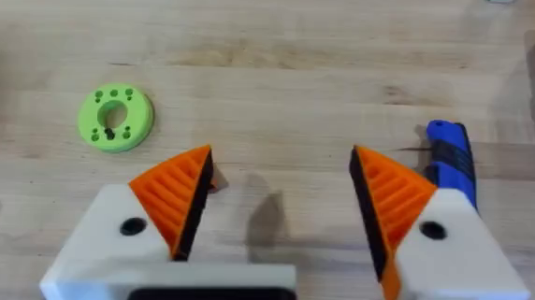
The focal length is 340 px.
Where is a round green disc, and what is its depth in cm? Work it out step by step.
Location: (114, 139)
Opposite edges: (85, 102), (148, 133)
Span in the image = sqrt((148 - 85)**2 + (133 - 102)**2) = 70 px
True span ~ 9.0 cm
Depth = focal length * true span / span in the image = 340 * 9.0 / 70 = 43.7 cm
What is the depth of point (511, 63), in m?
0.45
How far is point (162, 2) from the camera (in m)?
0.49
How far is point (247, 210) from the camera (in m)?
0.41
